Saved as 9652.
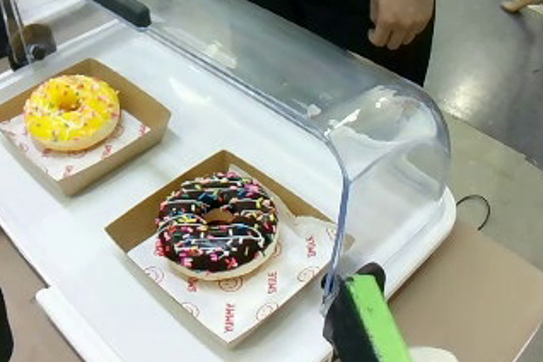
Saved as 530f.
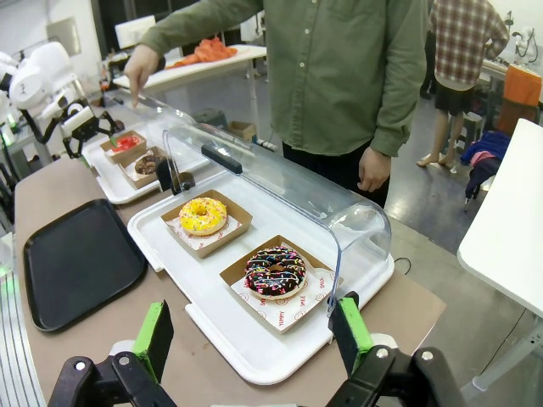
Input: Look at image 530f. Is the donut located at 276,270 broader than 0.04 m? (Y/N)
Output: Y
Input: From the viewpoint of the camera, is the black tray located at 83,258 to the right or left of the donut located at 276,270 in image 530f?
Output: left
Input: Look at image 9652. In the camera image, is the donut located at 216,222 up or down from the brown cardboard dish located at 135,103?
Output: down
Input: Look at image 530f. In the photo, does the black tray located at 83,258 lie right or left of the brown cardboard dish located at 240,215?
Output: left
